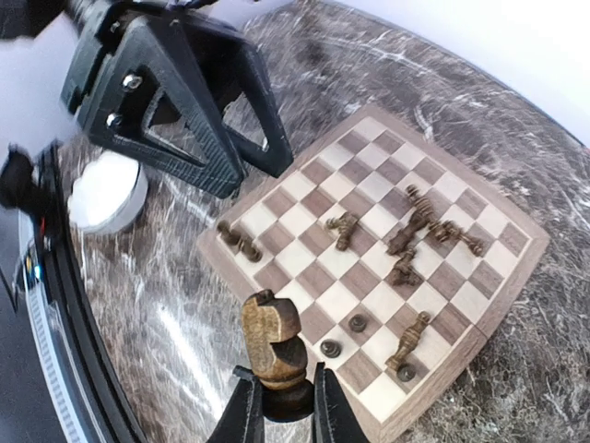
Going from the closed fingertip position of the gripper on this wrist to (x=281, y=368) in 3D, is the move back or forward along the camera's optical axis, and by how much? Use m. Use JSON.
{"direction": "back", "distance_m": 0.017}

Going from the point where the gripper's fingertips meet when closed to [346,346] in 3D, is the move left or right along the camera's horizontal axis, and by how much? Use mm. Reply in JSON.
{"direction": "right", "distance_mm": 53}

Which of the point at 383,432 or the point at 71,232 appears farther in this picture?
the point at 71,232

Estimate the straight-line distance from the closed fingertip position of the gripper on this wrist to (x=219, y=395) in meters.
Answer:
0.236

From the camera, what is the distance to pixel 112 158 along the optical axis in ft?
1.386

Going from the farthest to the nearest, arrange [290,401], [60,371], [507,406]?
[60,371] > [507,406] > [290,401]

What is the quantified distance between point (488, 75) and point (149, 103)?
53.6 cm

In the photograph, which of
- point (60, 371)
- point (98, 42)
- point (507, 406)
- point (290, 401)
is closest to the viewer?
point (290, 401)

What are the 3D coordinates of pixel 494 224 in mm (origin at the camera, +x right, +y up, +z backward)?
(221, -3, -285)

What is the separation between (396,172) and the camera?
337 millimetres

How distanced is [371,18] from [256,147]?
0.576 metres

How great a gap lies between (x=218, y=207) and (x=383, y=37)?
0.441m

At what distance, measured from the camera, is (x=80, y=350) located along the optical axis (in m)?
0.330

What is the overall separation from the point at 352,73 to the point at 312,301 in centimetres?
37.2

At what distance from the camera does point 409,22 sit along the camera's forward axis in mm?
513

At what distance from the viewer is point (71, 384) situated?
0.306 meters

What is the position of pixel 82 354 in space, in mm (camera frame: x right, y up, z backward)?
(-263, -171, -326)

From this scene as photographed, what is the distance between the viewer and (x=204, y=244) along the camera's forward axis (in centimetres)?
34.1

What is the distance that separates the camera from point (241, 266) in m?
0.320

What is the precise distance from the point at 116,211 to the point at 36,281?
214 millimetres

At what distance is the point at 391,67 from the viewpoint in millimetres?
460

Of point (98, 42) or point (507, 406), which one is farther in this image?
point (507, 406)

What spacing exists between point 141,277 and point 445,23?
2.118 ft

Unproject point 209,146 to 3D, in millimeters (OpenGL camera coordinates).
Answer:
(-31, 31, -122)

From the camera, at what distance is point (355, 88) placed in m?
0.449

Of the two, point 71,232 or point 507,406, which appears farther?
point 71,232

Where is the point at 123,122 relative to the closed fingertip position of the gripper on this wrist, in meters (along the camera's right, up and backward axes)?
(-0.075, 0.098, -0.034)
